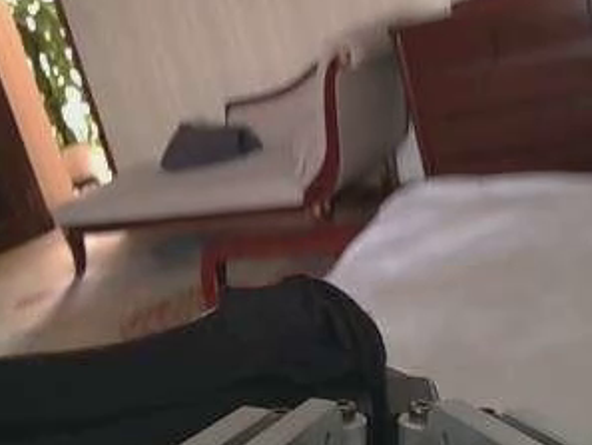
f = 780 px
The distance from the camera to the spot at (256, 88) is 4026 millimeters.
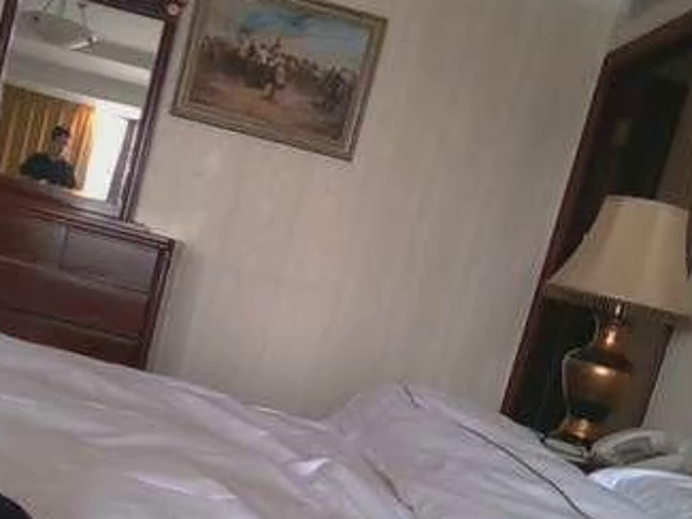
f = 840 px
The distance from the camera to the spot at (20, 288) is 3050 millimeters.
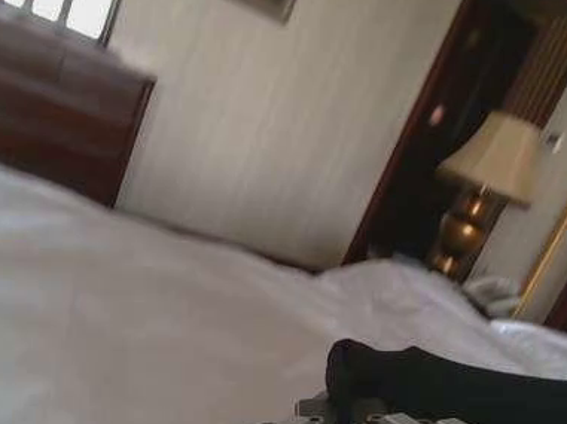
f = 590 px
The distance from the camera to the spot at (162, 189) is 3474 millimeters.
